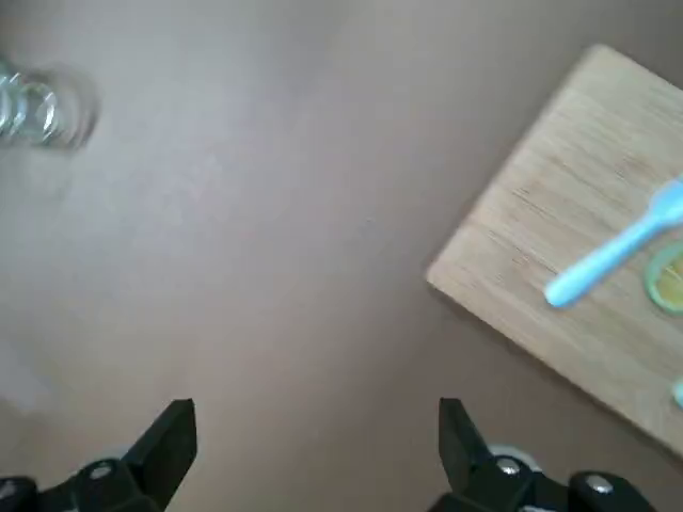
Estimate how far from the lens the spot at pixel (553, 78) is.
Measured from the camera, the spot at pixel (553, 78) is 0.350 m away.
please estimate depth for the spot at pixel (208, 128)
In this image, the depth of the spot at pixel (208, 128) is roughly 0.422 m.
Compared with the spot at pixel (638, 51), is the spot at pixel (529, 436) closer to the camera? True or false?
false
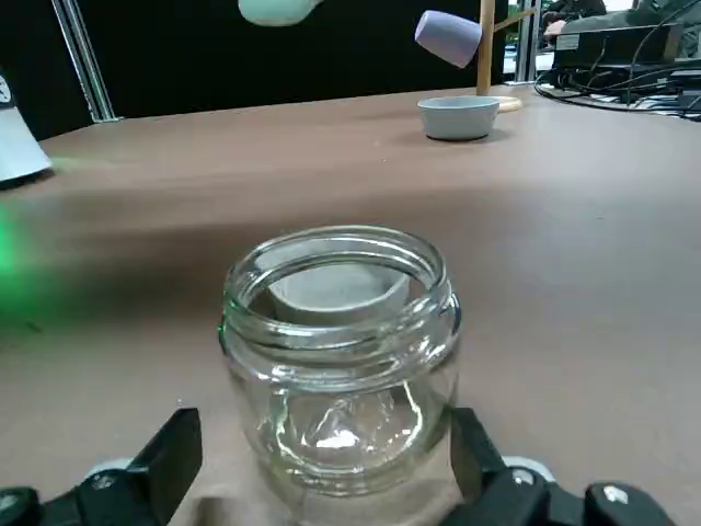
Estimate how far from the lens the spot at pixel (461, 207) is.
Measured from the camera, the spot at pixel (461, 207) is 0.372 m away.
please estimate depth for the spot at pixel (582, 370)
In this image, the depth of the spot at pixel (582, 370) is roughly 0.185 m.
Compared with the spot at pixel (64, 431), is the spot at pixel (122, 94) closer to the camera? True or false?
false
